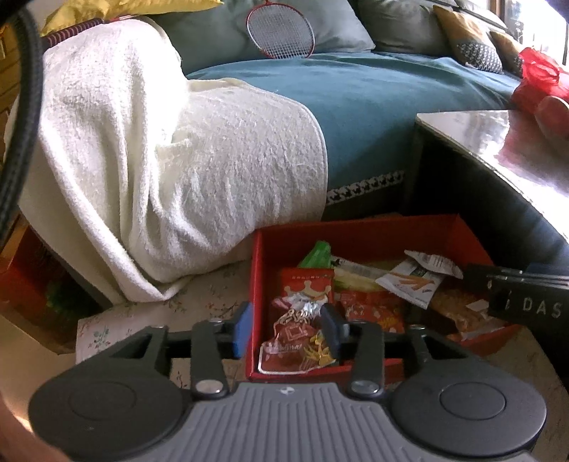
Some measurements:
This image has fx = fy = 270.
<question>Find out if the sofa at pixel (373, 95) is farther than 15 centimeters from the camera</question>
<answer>yes</answer>
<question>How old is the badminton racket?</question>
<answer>I can't tell its age from the photo.</answer>
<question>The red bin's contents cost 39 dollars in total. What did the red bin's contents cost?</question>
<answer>39 dollars</answer>
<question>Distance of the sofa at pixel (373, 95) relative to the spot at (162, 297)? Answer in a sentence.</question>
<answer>distance from the spot at (162, 297) to the sofa at pixel (373, 95) is roughly 39.7 centimeters</answer>
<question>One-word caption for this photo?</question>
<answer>Clutter</answer>
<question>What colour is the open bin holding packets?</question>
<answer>Red</answer>
